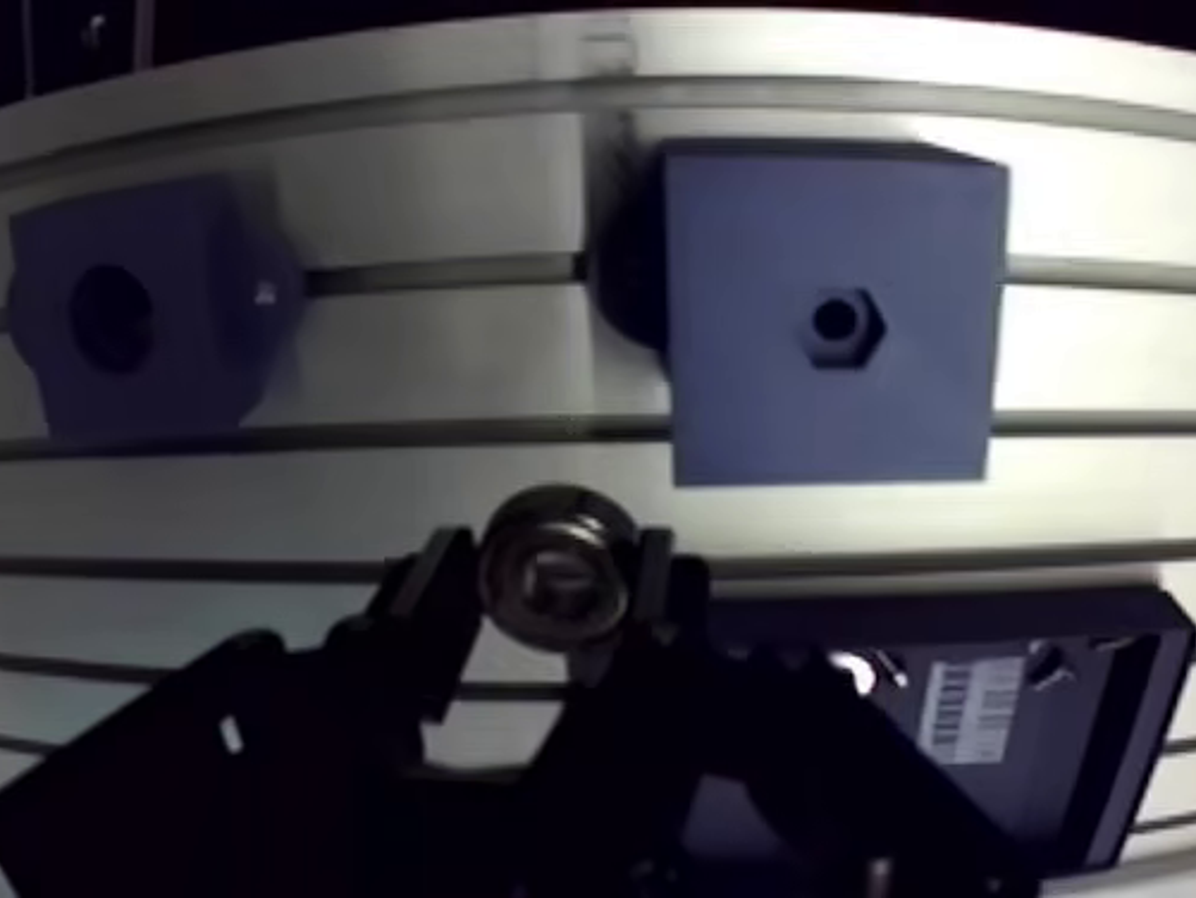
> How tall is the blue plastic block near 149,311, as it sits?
2.5 centimetres
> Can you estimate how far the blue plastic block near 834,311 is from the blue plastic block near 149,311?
21.6 centimetres
